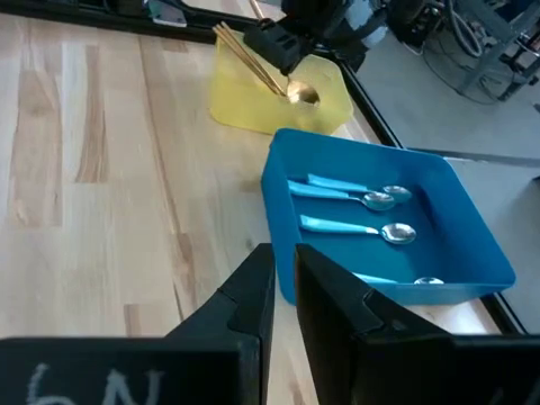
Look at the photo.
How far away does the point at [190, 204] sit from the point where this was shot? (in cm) 38.2 cm
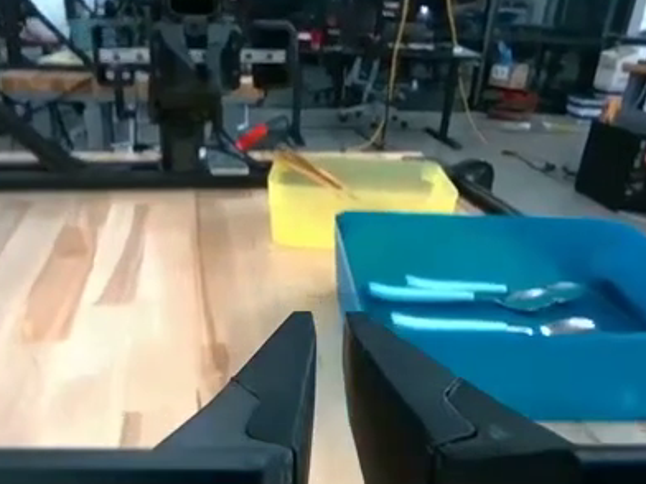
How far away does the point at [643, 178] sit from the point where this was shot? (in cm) 329.3 cm
